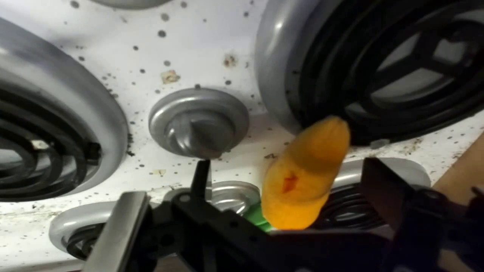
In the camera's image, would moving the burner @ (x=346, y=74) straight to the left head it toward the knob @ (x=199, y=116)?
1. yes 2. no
1. yes
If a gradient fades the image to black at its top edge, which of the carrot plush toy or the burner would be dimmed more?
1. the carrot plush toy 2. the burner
2. the burner
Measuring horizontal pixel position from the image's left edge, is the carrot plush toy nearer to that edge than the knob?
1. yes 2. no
2. no
